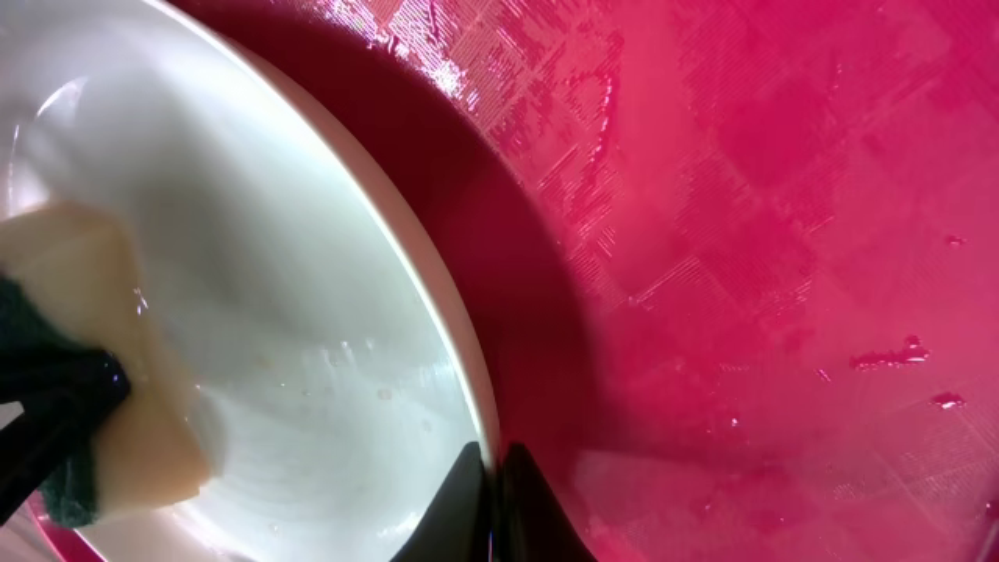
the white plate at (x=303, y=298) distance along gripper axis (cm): 3
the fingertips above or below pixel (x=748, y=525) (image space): above
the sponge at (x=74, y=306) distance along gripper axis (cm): 5
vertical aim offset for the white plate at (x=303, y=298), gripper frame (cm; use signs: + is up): 2
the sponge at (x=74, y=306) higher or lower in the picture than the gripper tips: higher
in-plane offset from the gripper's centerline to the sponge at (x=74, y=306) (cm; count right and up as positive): (-11, 1)
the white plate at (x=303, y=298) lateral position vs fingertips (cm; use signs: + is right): -4
